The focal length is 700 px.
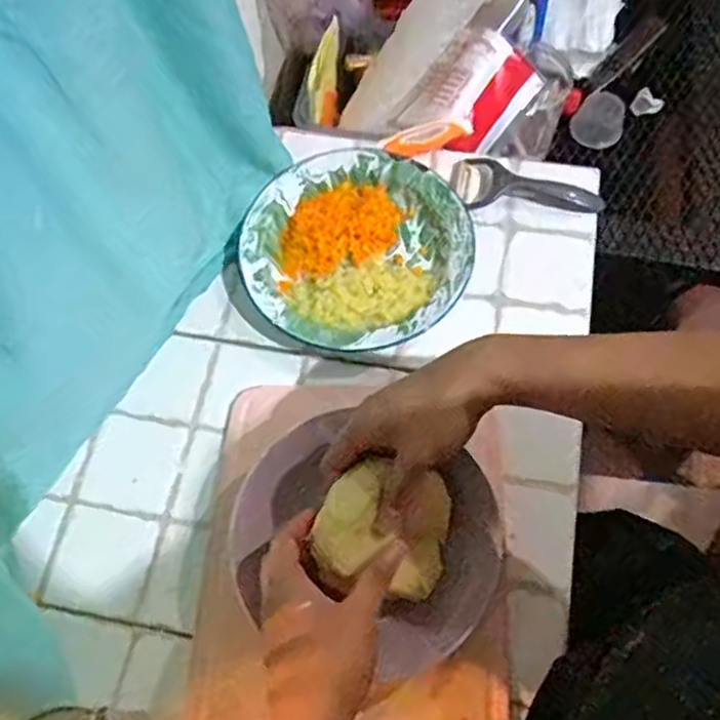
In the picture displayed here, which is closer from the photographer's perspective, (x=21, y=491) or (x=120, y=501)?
(x=21, y=491)

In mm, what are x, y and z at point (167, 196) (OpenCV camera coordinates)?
(-150, -128, 547)

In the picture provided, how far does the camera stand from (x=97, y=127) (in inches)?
16.34

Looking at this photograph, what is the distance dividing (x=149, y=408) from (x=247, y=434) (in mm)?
94

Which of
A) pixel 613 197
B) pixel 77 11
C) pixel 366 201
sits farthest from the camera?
pixel 613 197

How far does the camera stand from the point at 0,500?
1.558 feet

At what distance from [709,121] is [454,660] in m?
0.84

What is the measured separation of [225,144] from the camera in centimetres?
60.2

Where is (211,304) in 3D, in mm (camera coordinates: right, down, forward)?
(-139, -53, 659)

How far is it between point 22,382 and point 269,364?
0.789 feet

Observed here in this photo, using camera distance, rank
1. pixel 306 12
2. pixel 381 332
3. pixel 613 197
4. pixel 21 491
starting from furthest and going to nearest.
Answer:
pixel 613 197 > pixel 306 12 > pixel 381 332 > pixel 21 491

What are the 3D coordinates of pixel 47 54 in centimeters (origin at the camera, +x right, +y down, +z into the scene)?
(-16.2, -15.8, 36.4)

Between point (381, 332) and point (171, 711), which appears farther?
point (381, 332)

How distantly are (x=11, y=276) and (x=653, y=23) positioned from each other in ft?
3.06

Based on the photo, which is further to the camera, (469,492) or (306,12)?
(306,12)

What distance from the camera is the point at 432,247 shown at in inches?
26.16

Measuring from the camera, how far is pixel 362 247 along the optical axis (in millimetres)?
661

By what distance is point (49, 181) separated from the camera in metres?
0.37

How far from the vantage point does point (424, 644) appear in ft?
1.70

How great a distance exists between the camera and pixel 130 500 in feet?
1.93

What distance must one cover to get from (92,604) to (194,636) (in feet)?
0.28

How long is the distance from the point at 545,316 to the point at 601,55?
0.53 meters

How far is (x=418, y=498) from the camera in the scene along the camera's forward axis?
532 mm
